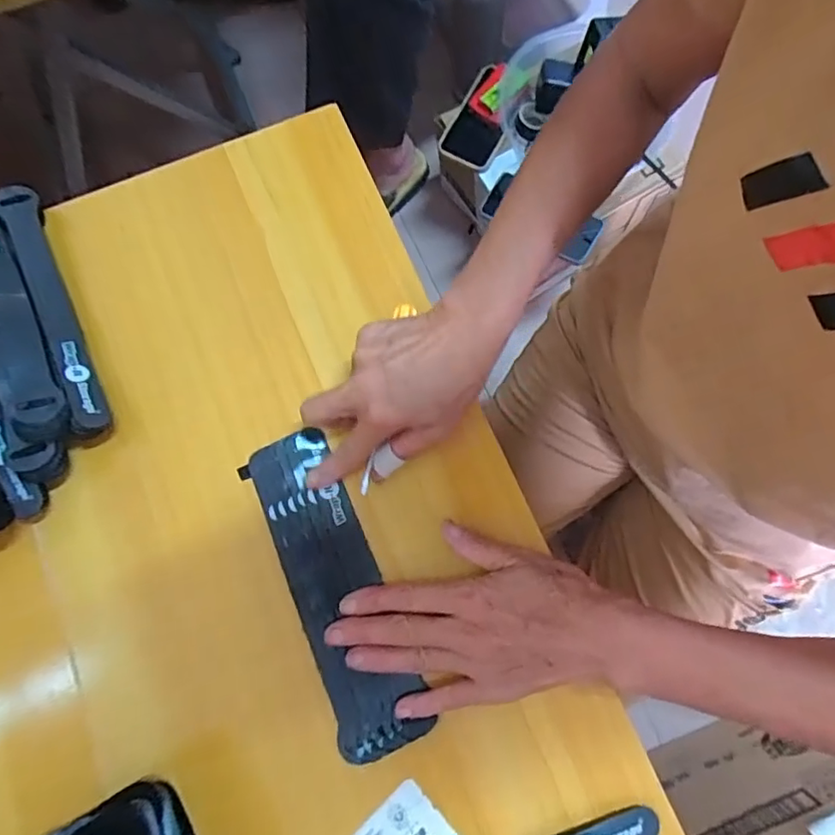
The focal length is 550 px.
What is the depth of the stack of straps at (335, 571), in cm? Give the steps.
Edge pixels: (280, 439), (393, 751)
Actual size ≈ 21.2 cm
Size in the image = √((393 − 280)² + (751 − 439)²) = 332 px
Depth = focal length × actual size / size in the image = 550 × 21.2 / 332 = 35.1 cm
